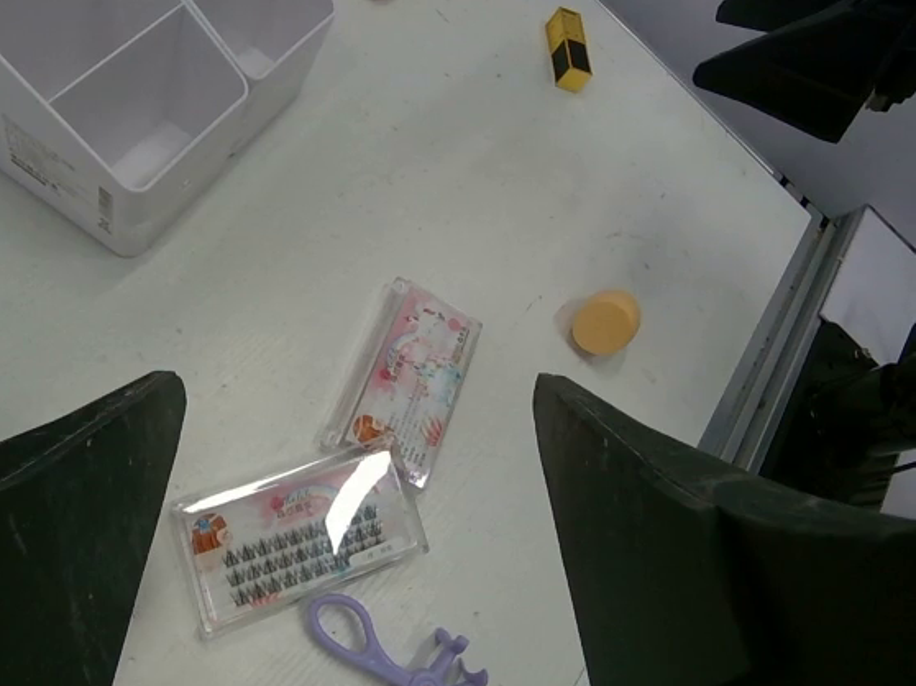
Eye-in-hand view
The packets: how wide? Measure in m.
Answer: 0.06 meters
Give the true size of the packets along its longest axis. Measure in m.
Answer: 0.12 meters
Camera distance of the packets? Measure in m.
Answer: 0.32 meters
